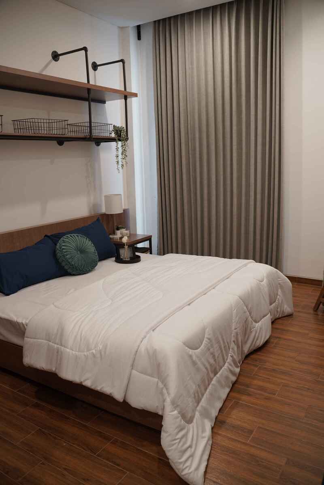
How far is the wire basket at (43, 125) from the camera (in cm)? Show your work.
Opposite edges: (12, 125), (67, 127)
Actual span: about 49.2 cm
Span in pixels = sqrt((67 - 12)^2 + (127 - 125)^2) = 55 px
Focal length: about 380 px
Distance = focal length * actual span / span in pixels = 380 * 49.2 / 55 = 339.9 cm
